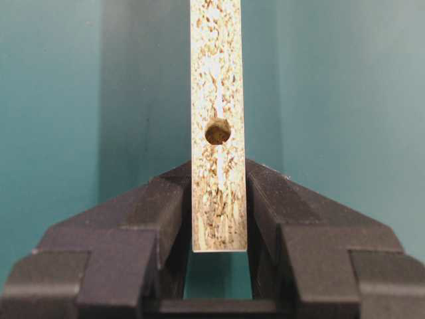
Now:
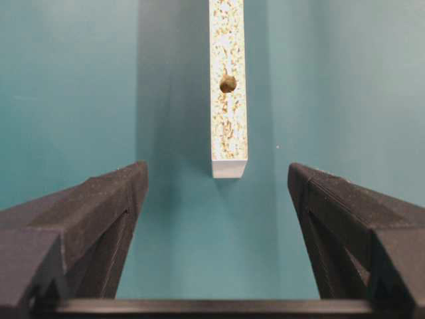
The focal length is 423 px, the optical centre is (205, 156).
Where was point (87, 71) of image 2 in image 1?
[32, 96]
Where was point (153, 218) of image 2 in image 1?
hidden
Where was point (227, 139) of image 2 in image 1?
[216, 217]
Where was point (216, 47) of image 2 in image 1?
[201, 75]
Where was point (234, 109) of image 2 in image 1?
[226, 171]
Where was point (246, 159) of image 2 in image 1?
[244, 249]
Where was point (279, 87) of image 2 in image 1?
[292, 117]
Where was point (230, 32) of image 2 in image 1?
[221, 51]
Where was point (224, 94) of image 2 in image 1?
[212, 147]
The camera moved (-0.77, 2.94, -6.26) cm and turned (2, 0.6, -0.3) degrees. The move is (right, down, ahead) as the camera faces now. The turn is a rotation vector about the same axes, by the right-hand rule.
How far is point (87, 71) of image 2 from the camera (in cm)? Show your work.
Same point in image 1: (32, 96)
Lens distortion: small
Without the rotation = (32, 96) rotated by (-2, -0.6, 0.3) degrees = (28, 110)
Disparity in x = 28 - 87 = -59 px
Pixels from centre = 28 - 205 = -177 px
Depth = (focal length × move right - pixels from centre × move ahead) / disparity = (423 × (-0.77) - (-177) × (-6.26)) / (-59) = (-325.71 - 1108.02) / (-59) = -1433.73 / (-59) = 24.3 cm
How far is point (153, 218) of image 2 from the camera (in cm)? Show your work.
Same point in image 1: hidden, so can't triangulate
Depth ≈ 22.8 cm
